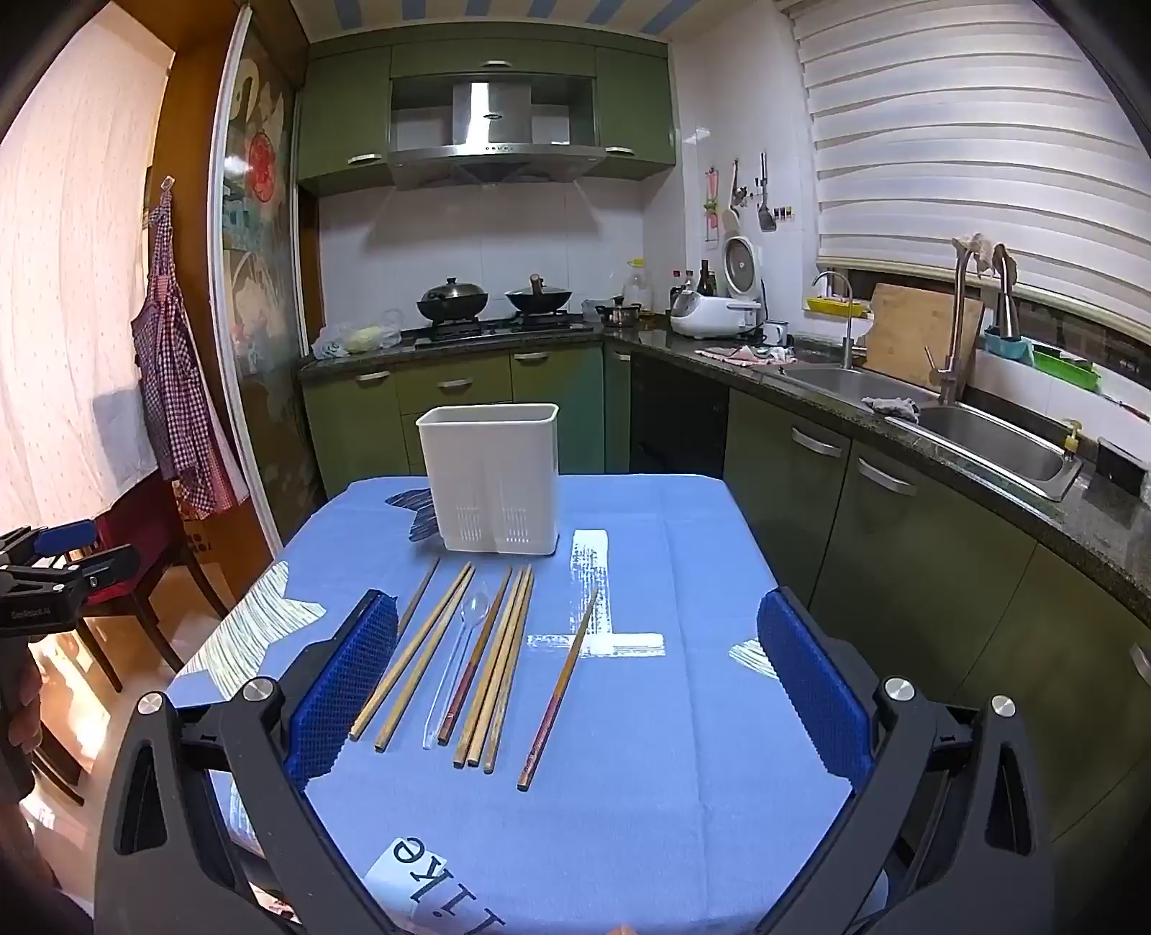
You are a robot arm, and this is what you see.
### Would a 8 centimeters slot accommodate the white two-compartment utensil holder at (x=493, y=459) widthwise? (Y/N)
N

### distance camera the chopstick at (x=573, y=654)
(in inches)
around 14.1 inches

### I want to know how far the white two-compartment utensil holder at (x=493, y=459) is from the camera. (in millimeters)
around 449 millimeters

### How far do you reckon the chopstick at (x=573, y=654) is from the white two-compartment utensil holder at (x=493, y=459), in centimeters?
around 20.8 centimeters

